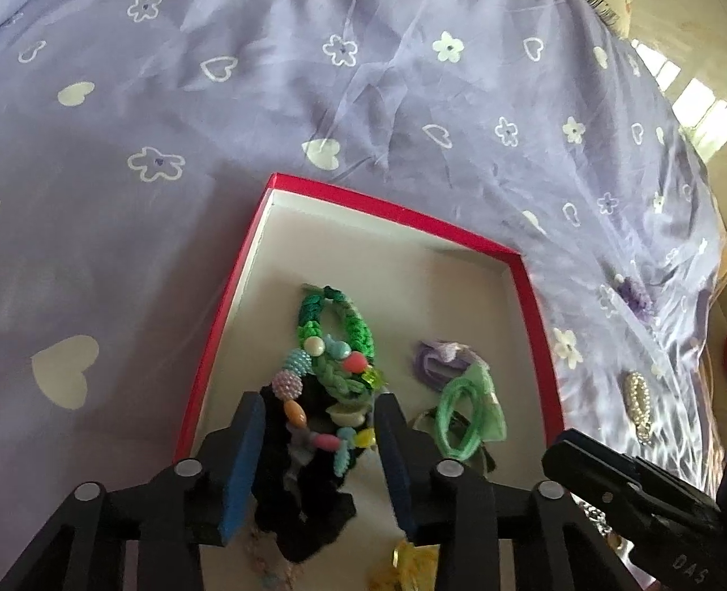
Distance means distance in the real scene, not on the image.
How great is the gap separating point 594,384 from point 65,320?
0.41 m

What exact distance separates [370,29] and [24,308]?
41.9 centimetres

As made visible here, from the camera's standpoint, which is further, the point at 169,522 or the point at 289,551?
the point at 289,551

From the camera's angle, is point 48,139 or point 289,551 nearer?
point 289,551

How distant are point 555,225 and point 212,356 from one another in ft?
1.39

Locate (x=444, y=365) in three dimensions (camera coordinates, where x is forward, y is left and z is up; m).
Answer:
(0.204, -0.050, -0.041)

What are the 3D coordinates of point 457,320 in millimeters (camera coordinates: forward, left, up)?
(241, -66, -17)

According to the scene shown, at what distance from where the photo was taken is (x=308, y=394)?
0.15 metres

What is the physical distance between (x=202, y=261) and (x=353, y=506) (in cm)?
14.8

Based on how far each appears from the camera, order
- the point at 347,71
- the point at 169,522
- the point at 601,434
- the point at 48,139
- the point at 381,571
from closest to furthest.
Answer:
the point at 169,522 → the point at 381,571 → the point at 48,139 → the point at 601,434 → the point at 347,71

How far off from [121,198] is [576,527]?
257 millimetres

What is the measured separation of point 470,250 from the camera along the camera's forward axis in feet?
0.91

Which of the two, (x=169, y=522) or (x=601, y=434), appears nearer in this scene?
(x=169, y=522)

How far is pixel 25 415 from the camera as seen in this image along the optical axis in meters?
0.09

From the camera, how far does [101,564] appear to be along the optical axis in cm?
3.8

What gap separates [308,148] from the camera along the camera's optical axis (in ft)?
0.94

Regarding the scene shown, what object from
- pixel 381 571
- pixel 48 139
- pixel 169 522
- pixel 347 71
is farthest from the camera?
pixel 347 71

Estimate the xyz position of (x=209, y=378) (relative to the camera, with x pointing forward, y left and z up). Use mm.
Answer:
(141, 68, -37)

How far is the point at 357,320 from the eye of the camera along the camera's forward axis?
19.4cm

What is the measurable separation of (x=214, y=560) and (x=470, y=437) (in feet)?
0.47

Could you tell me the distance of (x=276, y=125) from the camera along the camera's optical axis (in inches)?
11.01

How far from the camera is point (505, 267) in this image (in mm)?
285

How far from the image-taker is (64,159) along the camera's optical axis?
0.17 metres
